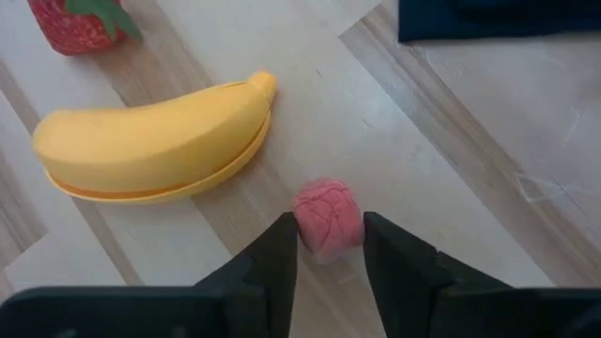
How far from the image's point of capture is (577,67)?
11.7cm

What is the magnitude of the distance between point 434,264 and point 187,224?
9.9cm

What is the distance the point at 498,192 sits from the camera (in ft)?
0.383

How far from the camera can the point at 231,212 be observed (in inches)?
5.01

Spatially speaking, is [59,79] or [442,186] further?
[59,79]

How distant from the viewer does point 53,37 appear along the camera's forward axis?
121 mm

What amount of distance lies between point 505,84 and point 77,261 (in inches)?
7.62

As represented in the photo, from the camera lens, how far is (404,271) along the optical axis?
0.071m

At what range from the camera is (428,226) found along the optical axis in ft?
0.389

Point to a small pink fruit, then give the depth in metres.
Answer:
[327,216], 0.100 metres

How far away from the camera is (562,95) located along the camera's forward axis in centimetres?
11.7

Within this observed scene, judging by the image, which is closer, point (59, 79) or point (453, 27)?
point (453, 27)

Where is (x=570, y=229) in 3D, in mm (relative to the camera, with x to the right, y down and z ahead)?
(100, 22, 113)

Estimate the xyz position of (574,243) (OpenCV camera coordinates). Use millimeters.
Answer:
(101, 27, 113)

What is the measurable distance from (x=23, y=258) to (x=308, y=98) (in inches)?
5.71

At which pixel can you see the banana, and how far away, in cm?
[155,141], 9.8 cm

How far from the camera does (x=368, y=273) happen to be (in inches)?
3.82

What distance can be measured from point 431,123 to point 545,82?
4.6 centimetres
